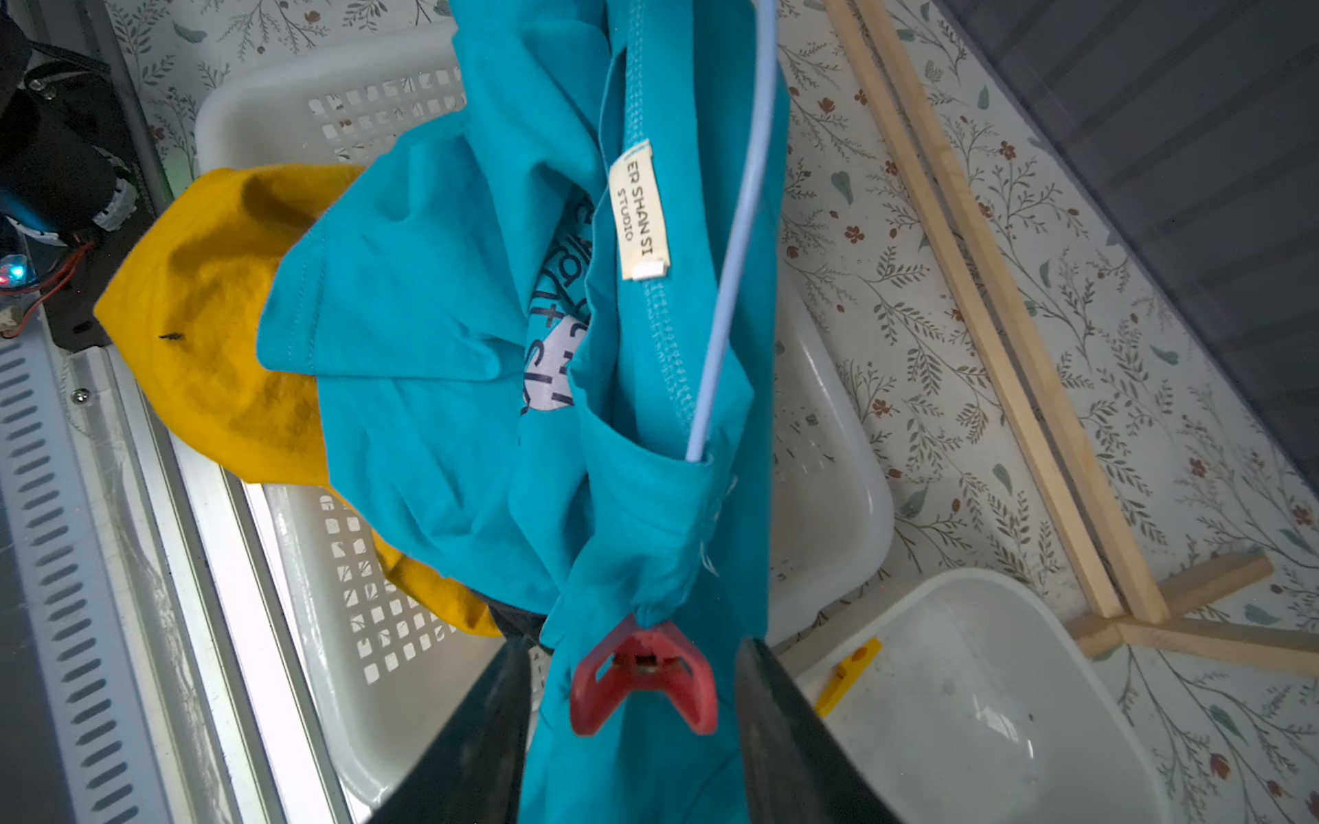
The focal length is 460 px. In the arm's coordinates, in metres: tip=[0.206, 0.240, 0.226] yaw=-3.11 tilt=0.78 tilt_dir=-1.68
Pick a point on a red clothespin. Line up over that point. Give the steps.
Red clothespin: at (644, 676)
Where the gripper would land: (634, 654)
Gap right in the picture ≈ 0.002 m
Gap up in the picture ≈ -0.005 m
Picture right, in the arm's axes = (cos(yaw), sin(yaw)) = (cos(-3.11), sin(-3.11)) = (-1.000, -0.032)
Picture up, in the arm's axes = (-sin(yaw), cos(yaw)) = (0.032, -1.000)
Move = gap right · picture right + gap up · picture up = 0.002 · (-1.000, -0.032) + (-0.005) · (0.032, -1.000) = (-0.002, 0.005) m
Target = tip + move = (0.206, 0.240) + (-0.002, 0.005) = (0.204, 0.245) m
Length of the move = √((-0.002)² + 0.005²) = 0.005 m
Lined up already (within 0.02 m)? 0.005 < 0.02, so yes
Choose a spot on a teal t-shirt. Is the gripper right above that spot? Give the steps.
Teal t-shirt: at (442, 285)
Where the gripper would land: (634, 654)
Gap right in the picture ≈ -0.066 m
Gap up in the picture ≈ 0.106 m
Picture right, in the arm's axes = (cos(yaw), sin(yaw)) = (cos(-3.11), sin(-3.11)) = (-1.000, -0.032)
Picture up, in the arm's axes = (-sin(yaw), cos(yaw)) = (0.032, -1.000)
Move = gap right · picture right + gap up · picture up = -0.066 · (-1.000, -0.032) + 0.106 · (0.032, -1.000) = (0.069, -0.104) m
Target = tip + move = (0.206, 0.240) + (0.069, -0.104) = (0.275, 0.136) m
Length of the move = √(0.069² + (-0.104)²) = 0.125 m
Lined up (within 0.02 m)? 0.125 ≥ 0.02, so no
